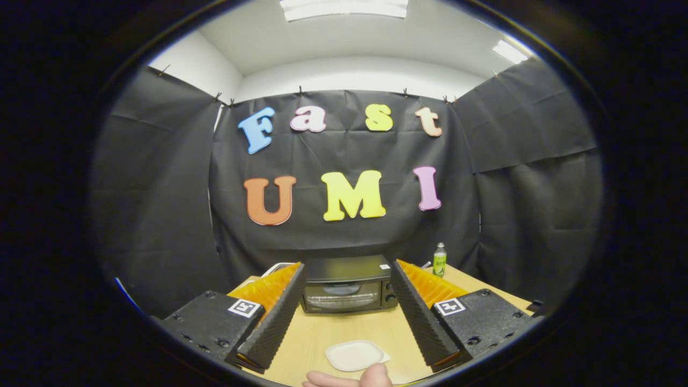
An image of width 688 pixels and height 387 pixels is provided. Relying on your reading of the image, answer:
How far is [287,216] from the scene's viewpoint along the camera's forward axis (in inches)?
34.23

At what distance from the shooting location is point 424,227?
0.955 m

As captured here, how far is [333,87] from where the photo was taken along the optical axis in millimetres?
1143

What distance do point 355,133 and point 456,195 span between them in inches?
31.40

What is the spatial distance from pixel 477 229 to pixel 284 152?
1.383 meters

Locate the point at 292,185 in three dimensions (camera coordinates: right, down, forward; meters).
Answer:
(-0.307, -0.069, 0.907)

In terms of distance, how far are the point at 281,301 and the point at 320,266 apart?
1.865ft

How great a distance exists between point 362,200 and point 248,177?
680mm

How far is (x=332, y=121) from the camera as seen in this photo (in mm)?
999

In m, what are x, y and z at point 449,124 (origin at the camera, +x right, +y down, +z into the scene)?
(0.778, -0.641, 1.063)

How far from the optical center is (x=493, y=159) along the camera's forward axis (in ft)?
2.687

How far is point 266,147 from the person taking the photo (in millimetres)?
919

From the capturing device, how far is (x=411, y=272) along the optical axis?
11.2 cm

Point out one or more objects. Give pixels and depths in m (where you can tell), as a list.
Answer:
- green bottle (439,259): 0.646 m
- shut toaster oven (346,285): 0.453 m
- white plate (355,355)
- desk (333,330)

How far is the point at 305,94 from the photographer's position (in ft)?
3.296

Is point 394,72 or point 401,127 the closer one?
point 401,127

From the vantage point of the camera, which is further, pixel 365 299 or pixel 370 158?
pixel 370 158

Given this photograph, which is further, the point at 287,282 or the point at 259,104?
the point at 259,104
